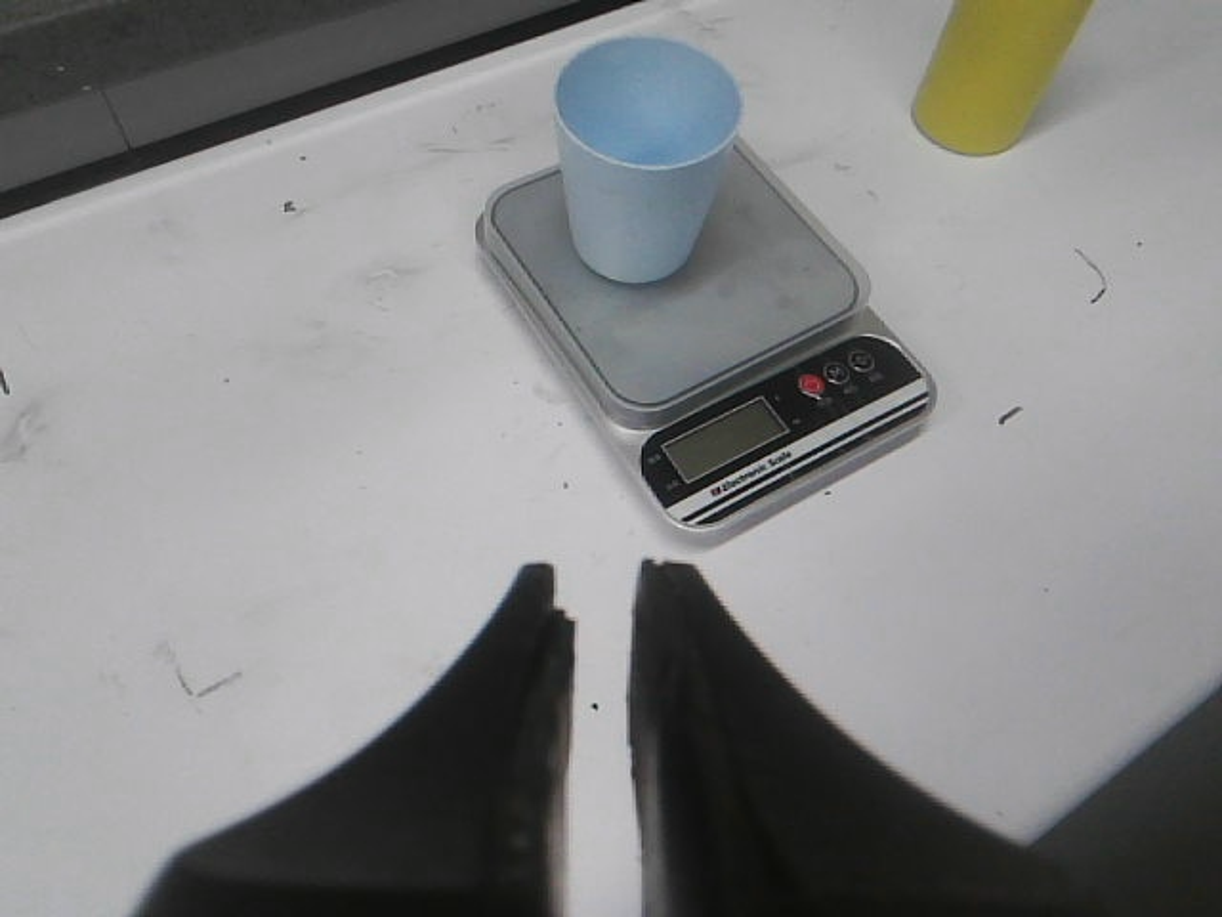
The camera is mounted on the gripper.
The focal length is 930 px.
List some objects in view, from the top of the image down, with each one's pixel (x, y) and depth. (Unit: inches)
yellow cylindrical container: [991, 63]; 19.3 in
light blue cup: [648, 127]; 16.4 in
silver digital kitchen scale: [736, 384]; 16.4 in

